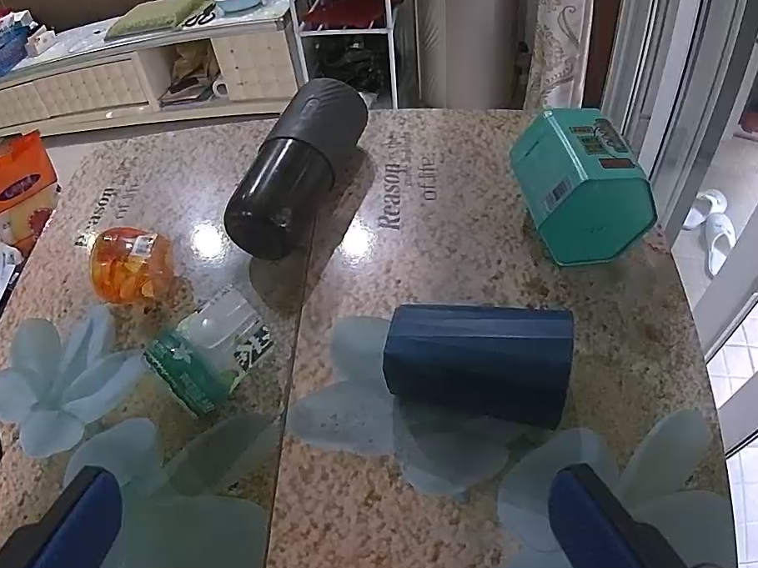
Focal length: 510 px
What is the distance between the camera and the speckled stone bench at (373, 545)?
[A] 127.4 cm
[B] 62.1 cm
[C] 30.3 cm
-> [C] 30.3 cm
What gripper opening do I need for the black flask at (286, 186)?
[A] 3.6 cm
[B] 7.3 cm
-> [B] 7.3 cm
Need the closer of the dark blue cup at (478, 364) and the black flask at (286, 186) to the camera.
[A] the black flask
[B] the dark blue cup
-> [B] the dark blue cup
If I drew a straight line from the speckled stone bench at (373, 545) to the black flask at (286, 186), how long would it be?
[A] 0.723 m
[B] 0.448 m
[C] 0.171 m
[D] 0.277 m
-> [D] 0.277 m
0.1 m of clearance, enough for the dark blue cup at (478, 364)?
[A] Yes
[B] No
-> [A] Yes
